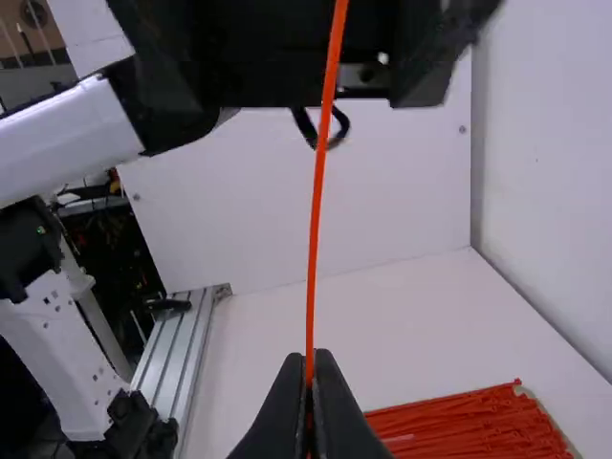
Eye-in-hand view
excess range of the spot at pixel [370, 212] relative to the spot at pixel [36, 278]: 53.9 cm
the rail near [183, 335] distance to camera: 78.7 cm
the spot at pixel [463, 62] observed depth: 76.4 cm
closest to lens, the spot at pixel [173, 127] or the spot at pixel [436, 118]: the spot at pixel [173, 127]
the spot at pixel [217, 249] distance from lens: 88.9 cm
